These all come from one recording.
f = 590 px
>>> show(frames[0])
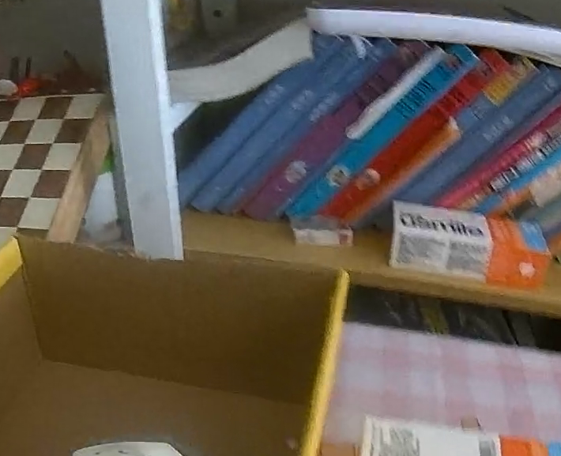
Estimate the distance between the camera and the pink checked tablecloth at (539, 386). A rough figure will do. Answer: roughly 460 mm
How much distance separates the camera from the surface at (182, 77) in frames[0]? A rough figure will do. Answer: roughly 489 mm
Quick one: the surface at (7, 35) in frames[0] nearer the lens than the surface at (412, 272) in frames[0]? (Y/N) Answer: N
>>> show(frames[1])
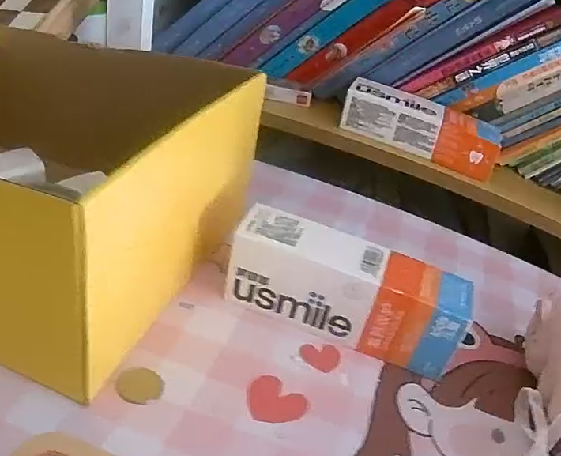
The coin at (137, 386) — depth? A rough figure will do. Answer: roughly 300 mm
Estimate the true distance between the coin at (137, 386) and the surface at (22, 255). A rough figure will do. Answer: roughly 102 mm
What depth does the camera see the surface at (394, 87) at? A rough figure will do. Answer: roughly 573 mm
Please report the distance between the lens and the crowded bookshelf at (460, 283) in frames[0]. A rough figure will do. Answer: roughly 519 mm
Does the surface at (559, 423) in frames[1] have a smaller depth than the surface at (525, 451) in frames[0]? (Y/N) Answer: Y
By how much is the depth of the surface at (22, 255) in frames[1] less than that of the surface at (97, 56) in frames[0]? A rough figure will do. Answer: 514 mm
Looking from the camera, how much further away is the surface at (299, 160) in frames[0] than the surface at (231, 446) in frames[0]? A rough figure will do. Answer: roughly 169 mm
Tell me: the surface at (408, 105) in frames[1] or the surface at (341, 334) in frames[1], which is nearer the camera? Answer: the surface at (341, 334) in frames[1]
